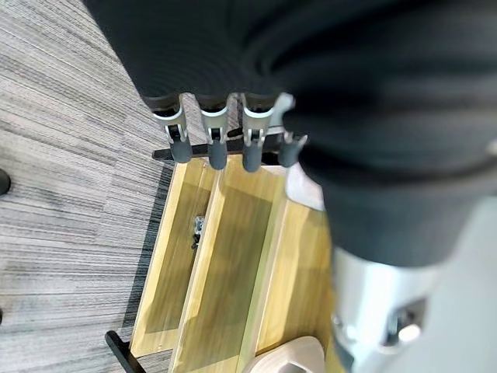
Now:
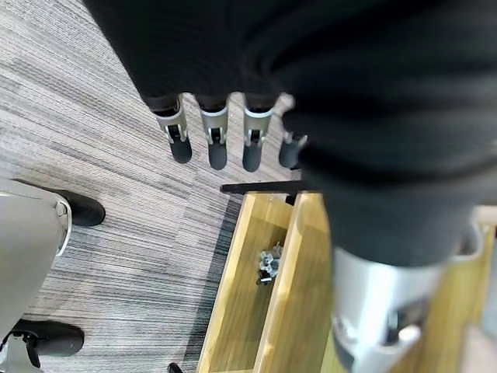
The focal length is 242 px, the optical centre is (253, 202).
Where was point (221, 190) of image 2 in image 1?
[153, 157]
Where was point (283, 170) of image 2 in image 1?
hidden
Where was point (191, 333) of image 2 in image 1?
[129, 301]
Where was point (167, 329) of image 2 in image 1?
[101, 299]
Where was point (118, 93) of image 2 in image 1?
[16, 41]
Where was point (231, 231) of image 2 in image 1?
[165, 199]
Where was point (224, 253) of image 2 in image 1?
[159, 221]
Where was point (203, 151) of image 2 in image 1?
[129, 114]
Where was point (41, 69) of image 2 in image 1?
out of view
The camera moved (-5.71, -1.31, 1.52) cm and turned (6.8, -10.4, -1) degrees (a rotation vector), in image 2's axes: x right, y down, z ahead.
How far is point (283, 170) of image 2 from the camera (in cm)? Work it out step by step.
Same point in image 1: hidden, so can't triangulate
Estimated depth ~ 92.7 cm
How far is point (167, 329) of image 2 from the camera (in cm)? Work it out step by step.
Same point in image 1: (101, 299)
Lens distortion: small
Corrected for the turn = (101, 299) rotated by (-6.8, 10.4, 1) degrees = (149, 321)
Disparity in x = 149 - 167 = -18 px
Pixels from centre = 149 - 253 = -104 px
Depth = (focal length * move right - pixels from centre * move ahead) / disparity = (242 * (-5.71) - (-104) * 1.52) / (-18) = (-1381.82 - (-158.08)) / (-18) = -1223.74 / (-18) = 68.0 cm
